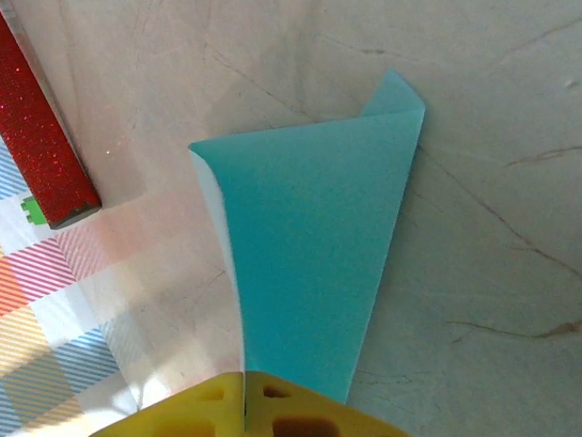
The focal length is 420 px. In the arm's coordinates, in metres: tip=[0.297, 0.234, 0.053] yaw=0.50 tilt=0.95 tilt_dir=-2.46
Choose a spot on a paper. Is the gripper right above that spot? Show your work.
Paper: pixel (312, 193)
Where the gripper would land: (332, 338)
Offset right in the image ≈ -0.008 m
Offset up in the image ≈ 0.040 m
Image right, in the arm's axes = (cos(yaw), sin(yaw)) = (cos(0.50), sin(0.50)) = (0.878, 0.479)
Image up, in the arm's axes = (-sin(yaw), cos(yaw)) = (-0.479, 0.878)
Move = offset right * image right + offset up * image up = -0.008 * (0.878, 0.479) + 0.040 * (-0.479, 0.878) = (-0.026, 0.031) m
New position = tip + move = (0.297, 0.234) + (-0.026, 0.031) = (0.271, 0.265) m
Length of the move = sqrt((-0.026)^2 + 0.031^2) = 0.040 m
Lined up (within 0.02 m)? 0.040 >= 0.02, so no
